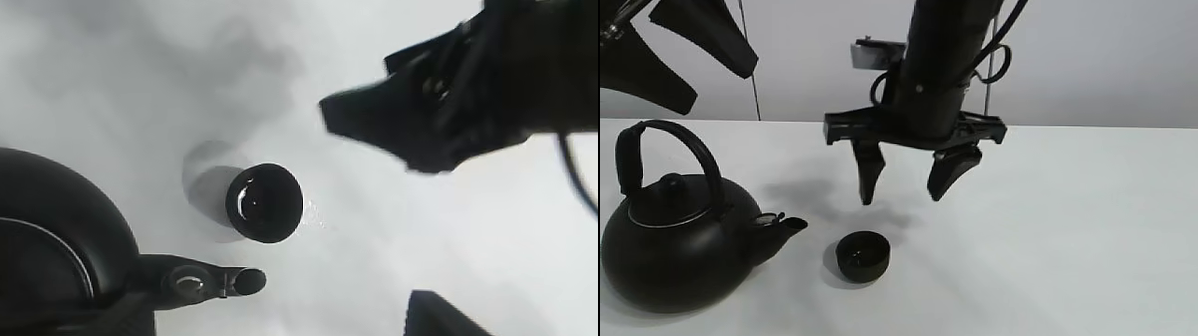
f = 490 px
For this image, determine the depth of the teacup at (264, 201).
approximately 336 mm
How big is the sideways gap from the hand to the teacup at (264, 201), and which way?
6 mm left
